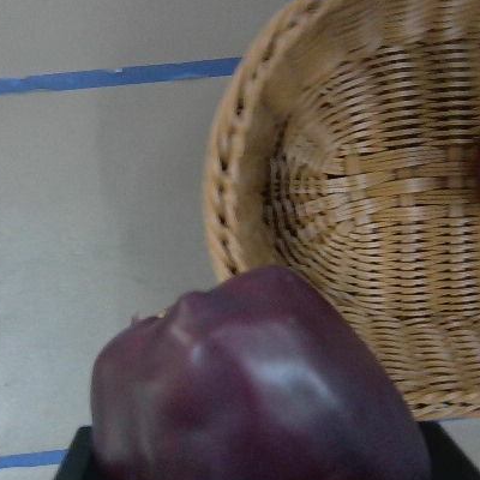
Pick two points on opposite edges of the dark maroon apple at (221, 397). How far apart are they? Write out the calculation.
Actual span ≈ 7.1 cm
Edge pixels: (91, 397), (401, 397)
Apparent span = 401 − 91 = 310 px
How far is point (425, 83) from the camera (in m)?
0.331
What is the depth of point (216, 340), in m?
0.112
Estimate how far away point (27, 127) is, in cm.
32.8
